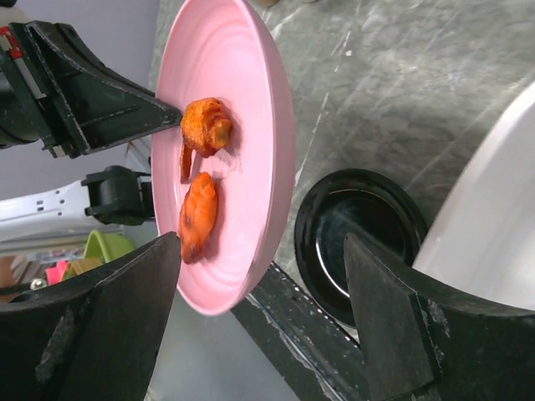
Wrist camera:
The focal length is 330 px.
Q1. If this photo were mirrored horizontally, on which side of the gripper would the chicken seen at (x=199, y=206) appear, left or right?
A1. right

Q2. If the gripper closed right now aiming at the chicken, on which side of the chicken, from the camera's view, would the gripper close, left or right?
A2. right

